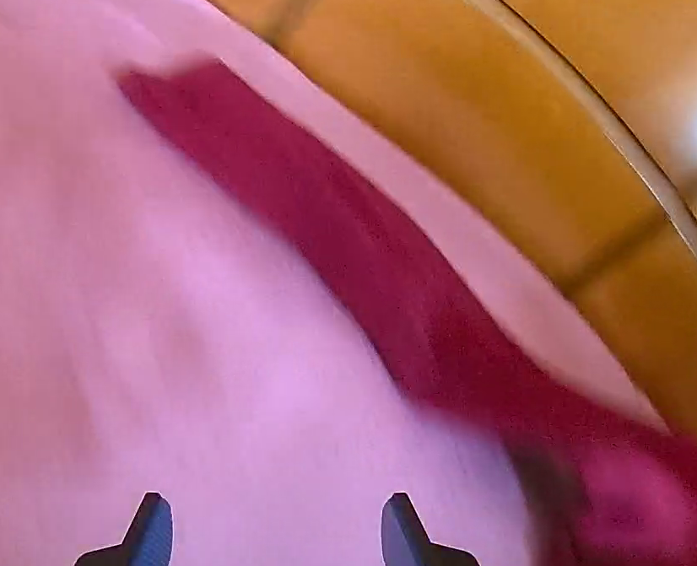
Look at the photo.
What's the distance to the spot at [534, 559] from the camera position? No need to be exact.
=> About 23 centimetres.
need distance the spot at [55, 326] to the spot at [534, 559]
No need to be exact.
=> About 25 centimetres.
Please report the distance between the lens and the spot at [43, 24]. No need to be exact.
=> About 25 centimetres.
